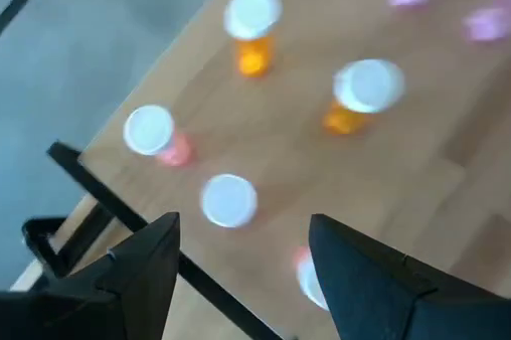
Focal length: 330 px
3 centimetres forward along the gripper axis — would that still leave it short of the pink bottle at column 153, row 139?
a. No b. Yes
b
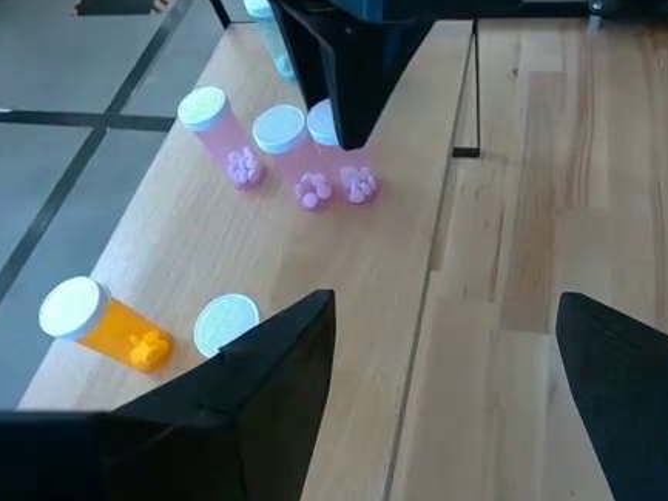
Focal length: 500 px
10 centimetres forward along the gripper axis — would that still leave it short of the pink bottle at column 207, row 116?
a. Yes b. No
a
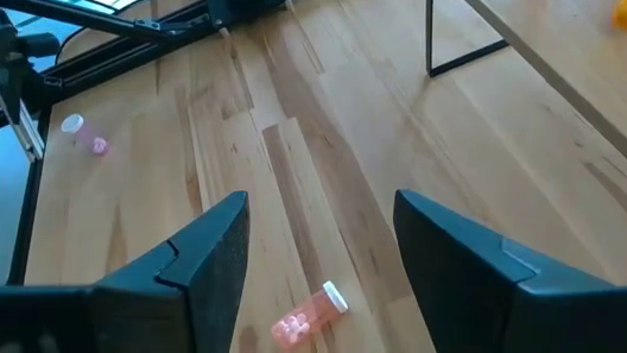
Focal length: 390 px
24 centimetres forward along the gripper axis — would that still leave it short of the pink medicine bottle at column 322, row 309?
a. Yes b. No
b
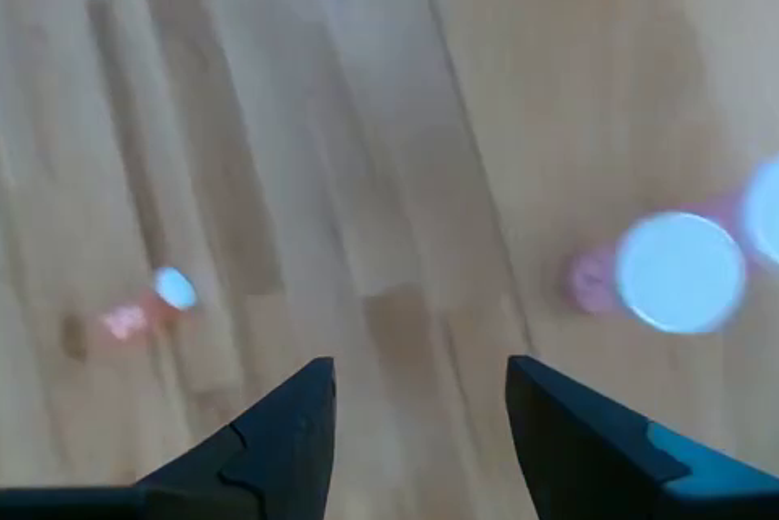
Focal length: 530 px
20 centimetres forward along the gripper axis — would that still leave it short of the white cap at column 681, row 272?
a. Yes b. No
b
